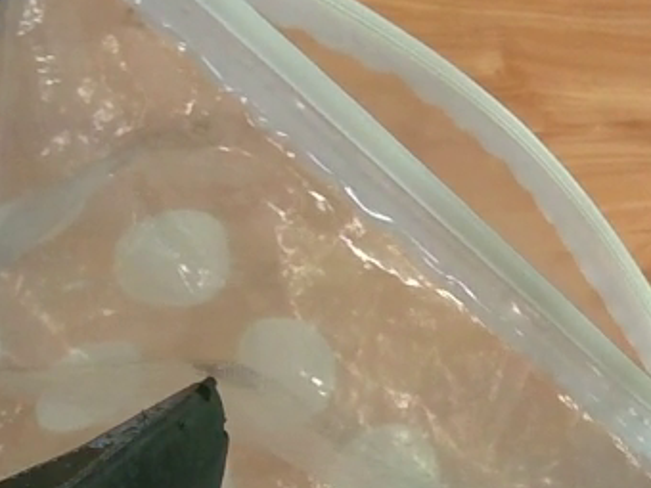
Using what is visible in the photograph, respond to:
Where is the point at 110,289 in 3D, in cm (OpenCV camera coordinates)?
(-7.1, 1.6, 29.7)

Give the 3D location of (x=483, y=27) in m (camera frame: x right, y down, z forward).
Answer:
(0.084, -0.114, 0.439)

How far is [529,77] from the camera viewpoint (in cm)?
45.2

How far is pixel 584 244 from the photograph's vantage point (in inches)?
7.49

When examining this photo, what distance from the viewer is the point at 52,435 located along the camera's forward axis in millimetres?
301

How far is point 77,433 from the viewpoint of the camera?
303 millimetres

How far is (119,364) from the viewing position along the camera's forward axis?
302 millimetres

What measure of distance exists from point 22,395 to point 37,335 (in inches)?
0.82

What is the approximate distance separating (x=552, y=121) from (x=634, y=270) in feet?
0.921

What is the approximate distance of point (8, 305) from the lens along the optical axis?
0.297 m

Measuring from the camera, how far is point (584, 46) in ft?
1.576

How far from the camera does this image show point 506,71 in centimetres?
44.3

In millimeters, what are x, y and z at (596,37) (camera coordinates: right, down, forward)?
(163, -125, 487)

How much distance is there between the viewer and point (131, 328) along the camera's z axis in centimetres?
29.9
